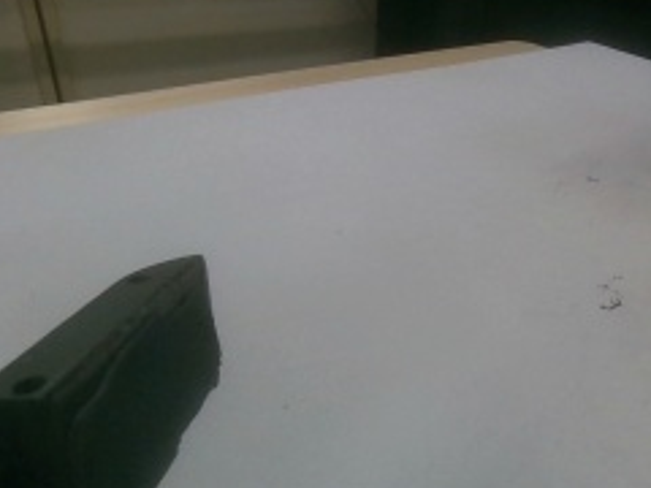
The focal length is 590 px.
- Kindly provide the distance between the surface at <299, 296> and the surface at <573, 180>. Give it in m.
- Somewhere around 0.20 meters.
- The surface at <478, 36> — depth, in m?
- Roughly 1.28 meters from the viewpoint.
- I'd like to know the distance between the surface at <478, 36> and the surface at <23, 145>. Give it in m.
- About 1.13 meters apart.
